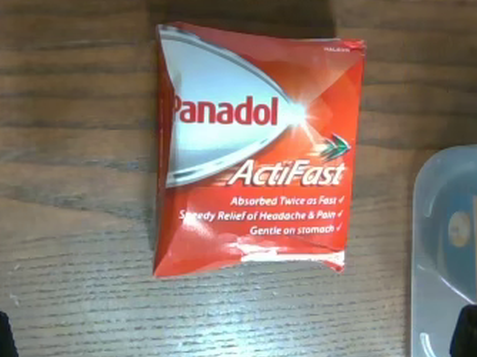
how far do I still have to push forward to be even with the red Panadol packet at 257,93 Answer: 0.073 m or so.
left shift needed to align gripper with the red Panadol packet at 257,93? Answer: no
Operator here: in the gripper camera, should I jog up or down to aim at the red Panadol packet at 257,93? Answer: Should be up.
